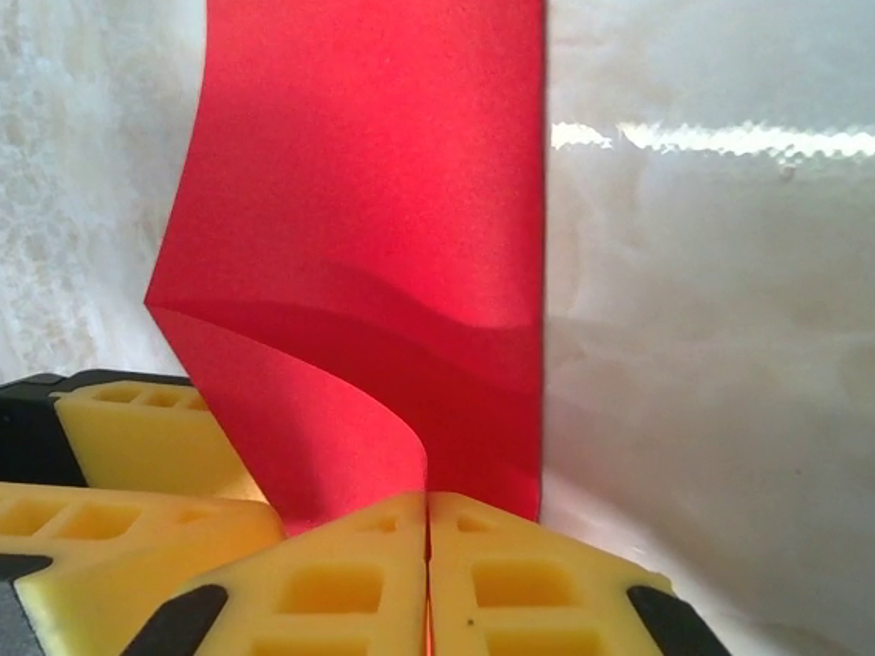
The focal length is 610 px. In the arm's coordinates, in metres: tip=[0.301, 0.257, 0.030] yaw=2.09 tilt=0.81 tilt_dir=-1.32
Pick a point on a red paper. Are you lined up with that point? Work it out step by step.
Red paper: at (346, 294)
Spot straight below the gripper: (504, 477)
Error right in the picture ≈ -0.036 m
Error up in the picture ≈ 0.028 m
Picture right, in the arm's axes = (cos(yaw), sin(yaw)) = (cos(2.09), sin(2.09)) = (-0.496, 0.868)
Picture up, in the arm's axes = (-sin(yaw), cos(yaw)) = (-0.868, -0.496)
Move = error right · picture right + error up · picture up = -0.036 · (-0.496, 0.868) + 0.028 · (-0.868, -0.496) = (-0.006, -0.045) m
New position = tip + move = (0.301, 0.257) + (-0.006, -0.045) = (0.295, 0.212) m
Distance to move = √((-0.006)² + (-0.045)²) = 0.045 m
Lined up (within 0.02 m)? 0.045 ≥ 0.02, so no
